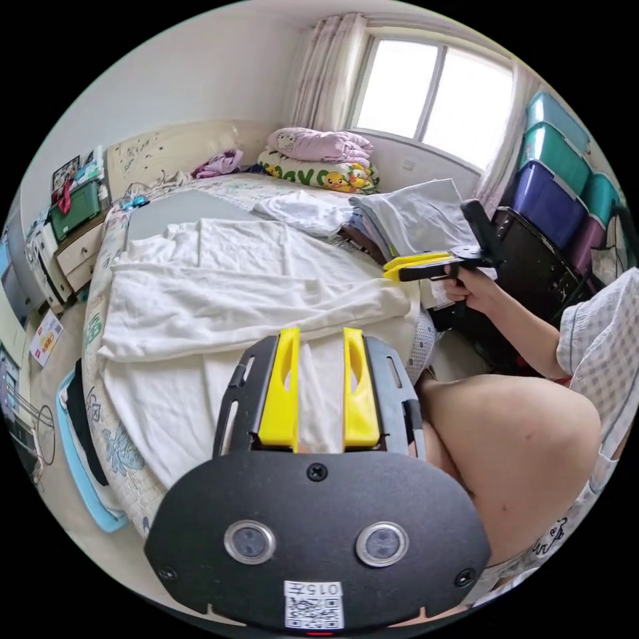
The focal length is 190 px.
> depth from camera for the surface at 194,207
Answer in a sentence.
It's 24.0 inches away.
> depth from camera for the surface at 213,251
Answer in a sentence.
It's 15.0 inches away.
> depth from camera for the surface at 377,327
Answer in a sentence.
It's 11.8 inches away.
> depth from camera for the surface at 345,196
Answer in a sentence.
It's 40.7 inches away.
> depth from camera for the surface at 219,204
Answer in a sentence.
It's 25.4 inches away.
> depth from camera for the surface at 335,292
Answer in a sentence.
It's 13.0 inches away.
